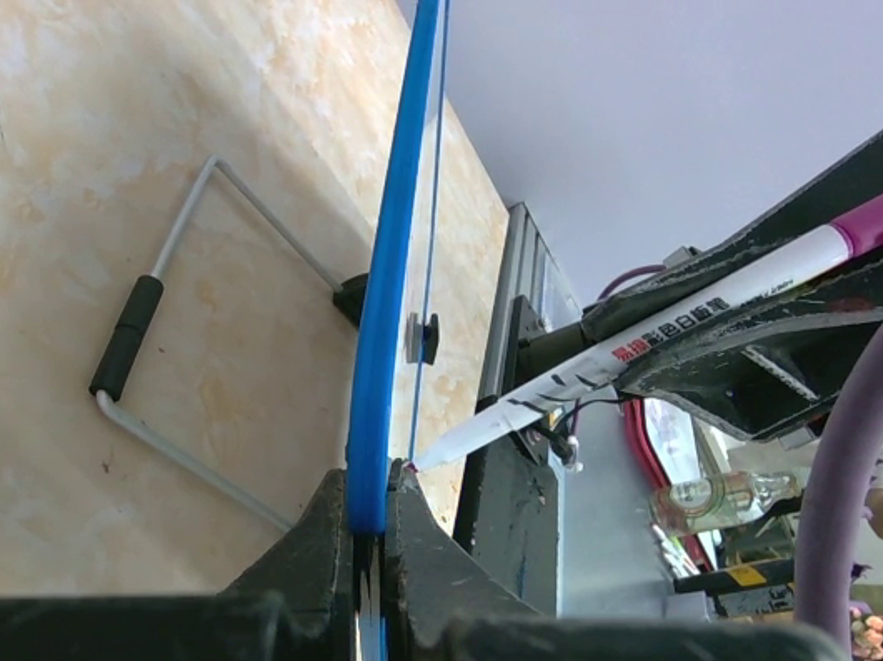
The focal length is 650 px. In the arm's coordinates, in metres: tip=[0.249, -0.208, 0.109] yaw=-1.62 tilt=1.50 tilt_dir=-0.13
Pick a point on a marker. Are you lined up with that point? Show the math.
Marker: pixel (860, 232)
Going straight down, the gripper lands at: (116, 573)
Gap right in the image: about 0.053 m
Gap up in the image: about 0.055 m
Image right, in the arm's axes = (cos(yaw), sin(yaw)) = (cos(-1.62), sin(-1.62)) = (-0.049, -0.999)
Image up, in the arm's axes = (-sin(yaw), cos(yaw)) = (0.999, -0.049)
Move = gap right * image right + gap up * image up = 0.053 * (-0.049, -0.999) + 0.055 * (0.999, -0.049) = (0.052, -0.056) m
Target = tip + move = (0.249, -0.208) + (0.052, -0.056) = (0.301, -0.264) m
Length of the move = sqrt(0.052^2 + (-0.056)^2) = 0.076 m
Lined up (within 0.02 m)? 0.076 >= 0.02, so no
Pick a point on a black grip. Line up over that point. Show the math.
Black grip: pixel (115, 365)
Going straight down, the gripper lands at: (116, 573)
Gap right in the image: about -0.020 m
Gap up in the image: about 0.067 m
Image right, in the arm's axes = (cos(yaw), sin(yaw)) = (cos(-1.62), sin(-1.62)) = (-0.049, -0.999)
Image up, in the arm's axes = (-sin(yaw), cos(yaw)) = (0.999, -0.049)
Move = gap right * image right + gap up * image up = -0.020 * (-0.049, -0.999) + 0.067 * (0.999, -0.049) = (0.068, 0.017) m
Target = tip + move = (0.249, -0.208) + (0.068, 0.017) = (0.317, -0.191) m
Length of the move = sqrt(0.068^2 + 0.017^2) = 0.070 m
Lined up before moving (within 0.02 m)? 0.070 >= 0.02, so no
